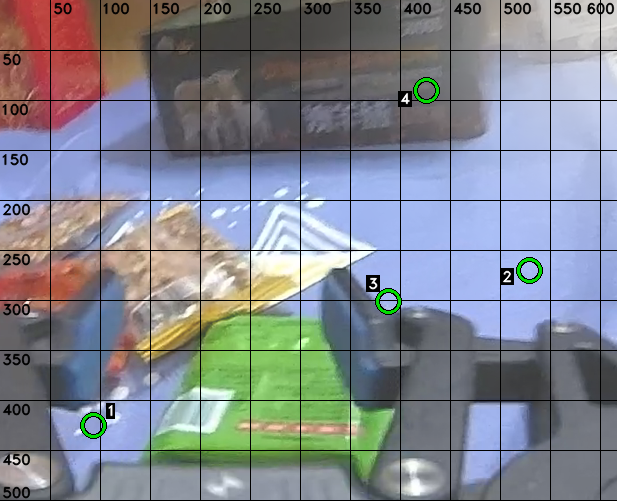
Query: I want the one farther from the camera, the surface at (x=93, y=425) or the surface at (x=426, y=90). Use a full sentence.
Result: From the camera's viewpoint, the farther of the surface at (x=93, y=425) and the surface at (x=426, y=90) is the surface at (x=426, y=90).
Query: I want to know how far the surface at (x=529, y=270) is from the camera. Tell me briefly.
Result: The depth of the surface at (x=529, y=270) is 231 millimeters.
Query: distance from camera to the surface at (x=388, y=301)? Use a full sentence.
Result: The distance between the lens and the surface at (x=388, y=301) is 241 millimeters.
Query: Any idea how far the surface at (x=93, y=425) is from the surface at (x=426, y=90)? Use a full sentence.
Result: distance from the surface at (x=93, y=425) to the surface at (x=426, y=90) is roughly 234 millimeters
